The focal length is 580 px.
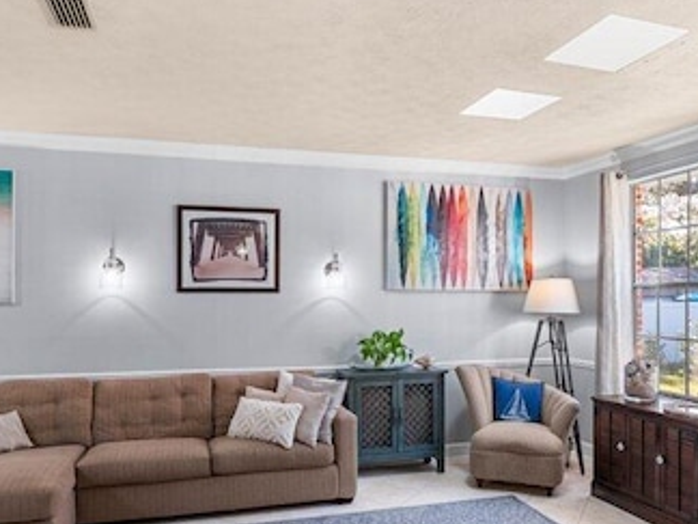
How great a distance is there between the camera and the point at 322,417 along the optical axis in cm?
408

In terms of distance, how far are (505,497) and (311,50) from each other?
10.7 feet

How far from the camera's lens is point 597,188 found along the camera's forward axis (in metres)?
5.18

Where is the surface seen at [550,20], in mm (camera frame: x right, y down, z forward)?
(912, -1070, 2676)

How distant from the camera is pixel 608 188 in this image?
4.89 metres

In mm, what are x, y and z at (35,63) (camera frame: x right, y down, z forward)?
(-1647, -1028, 3248)

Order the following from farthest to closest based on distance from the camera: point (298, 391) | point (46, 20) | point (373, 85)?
point (298, 391) > point (373, 85) > point (46, 20)

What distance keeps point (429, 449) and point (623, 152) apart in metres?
2.99

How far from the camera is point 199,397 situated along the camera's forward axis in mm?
4319

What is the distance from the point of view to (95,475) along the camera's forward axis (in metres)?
3.56

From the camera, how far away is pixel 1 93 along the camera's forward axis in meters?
3.72

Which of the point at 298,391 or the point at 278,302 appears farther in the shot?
the point at 278,302

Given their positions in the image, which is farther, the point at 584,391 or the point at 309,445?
the point at 584,391

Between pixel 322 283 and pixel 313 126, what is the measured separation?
4.69ft

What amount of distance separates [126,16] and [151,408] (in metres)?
2.67

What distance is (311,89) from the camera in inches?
141

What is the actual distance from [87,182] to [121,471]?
232cm

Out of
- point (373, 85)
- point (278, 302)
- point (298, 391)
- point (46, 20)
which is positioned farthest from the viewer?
point (278, 302)

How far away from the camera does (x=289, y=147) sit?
5006 millimetres

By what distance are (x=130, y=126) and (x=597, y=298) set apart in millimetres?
4065

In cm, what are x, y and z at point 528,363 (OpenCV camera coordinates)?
(173, 99, 543)

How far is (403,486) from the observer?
441cm

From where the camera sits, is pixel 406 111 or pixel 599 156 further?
pixel 599 156
